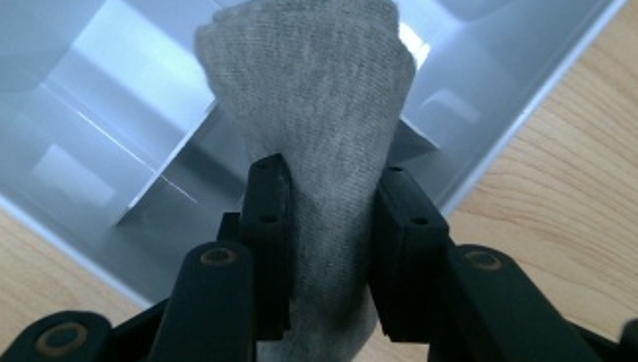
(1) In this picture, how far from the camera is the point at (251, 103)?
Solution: 8.9 centimeters.
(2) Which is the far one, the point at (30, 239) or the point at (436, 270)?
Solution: The point at (30, 239).
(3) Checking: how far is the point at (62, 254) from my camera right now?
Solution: 16.6 centimeters.
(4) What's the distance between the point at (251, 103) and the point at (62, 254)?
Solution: 12.6 centimeters.
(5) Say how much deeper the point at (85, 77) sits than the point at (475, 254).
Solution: 8.6 centimeters.
